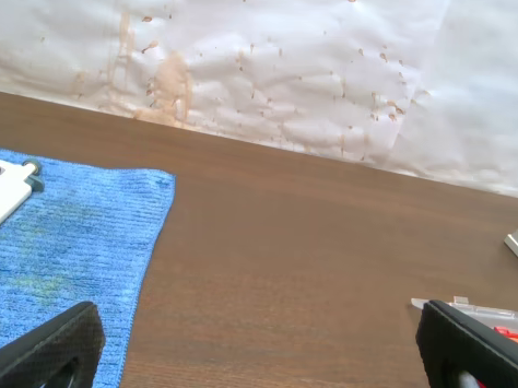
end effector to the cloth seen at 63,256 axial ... 17.3 cm
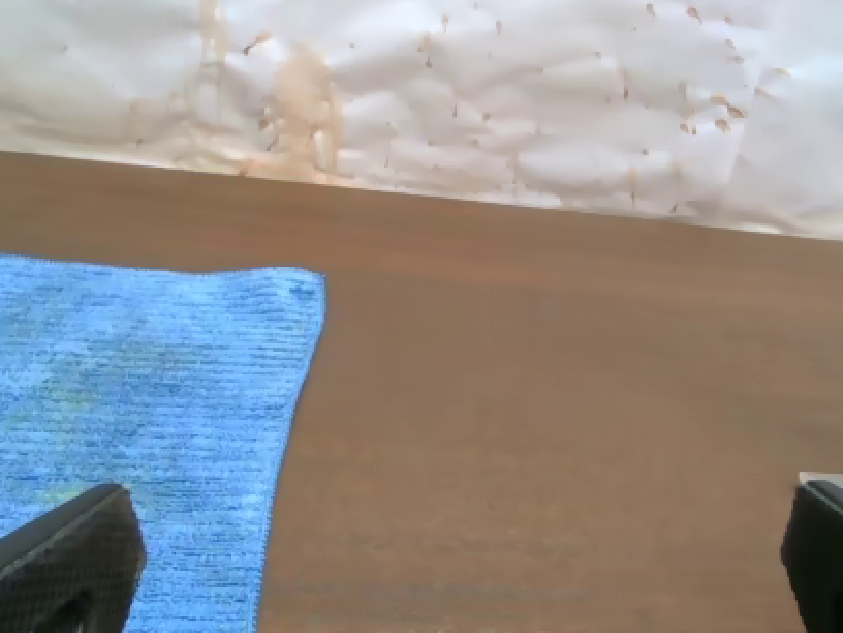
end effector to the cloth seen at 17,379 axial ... 20.3 cm
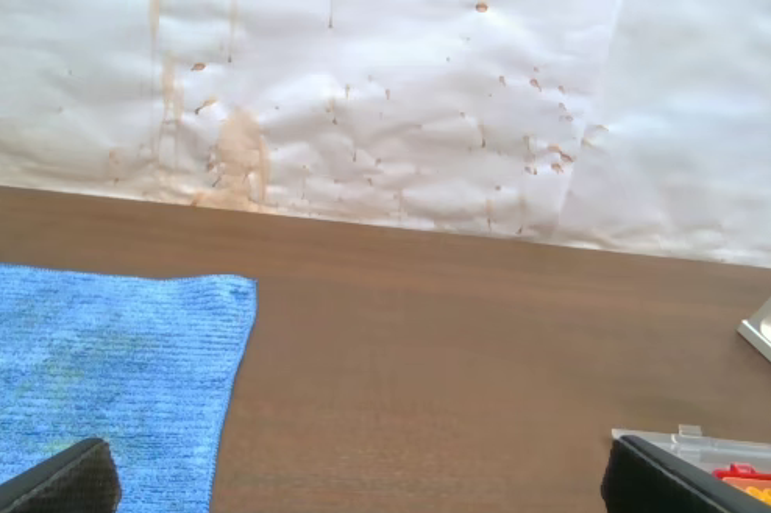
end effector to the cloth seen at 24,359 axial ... 20.4 cm
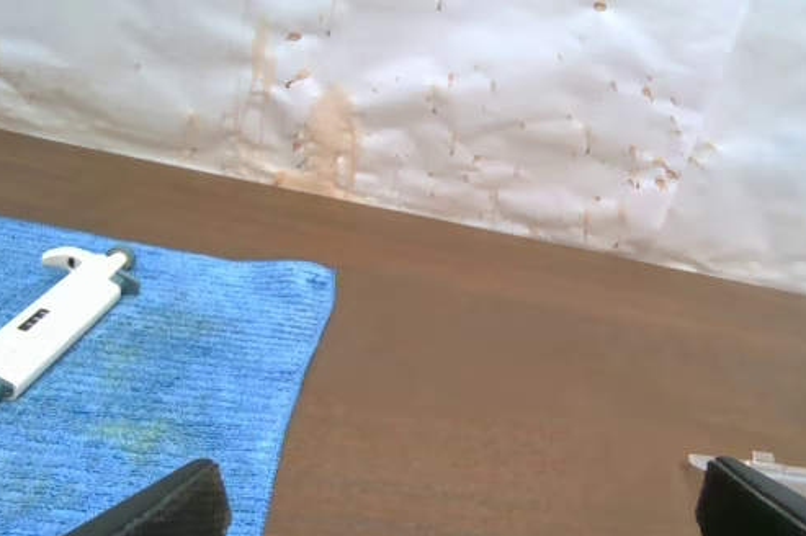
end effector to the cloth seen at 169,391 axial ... 17.3 cm
